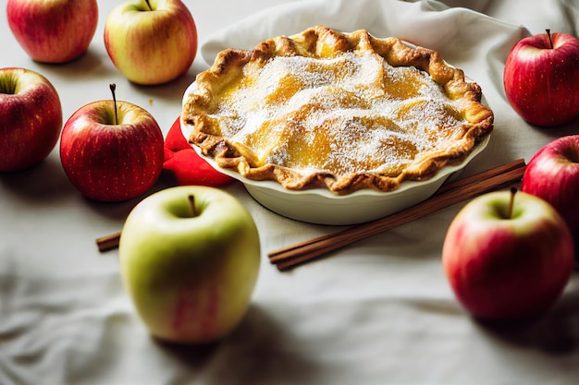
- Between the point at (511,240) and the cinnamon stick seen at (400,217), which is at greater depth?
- the cinnamon stick seen at (400,217)
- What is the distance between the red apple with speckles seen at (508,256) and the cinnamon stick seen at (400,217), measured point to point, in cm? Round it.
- 13 cm
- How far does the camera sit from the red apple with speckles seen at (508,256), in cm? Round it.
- 66 cm
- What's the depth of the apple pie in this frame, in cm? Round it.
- 80 cm
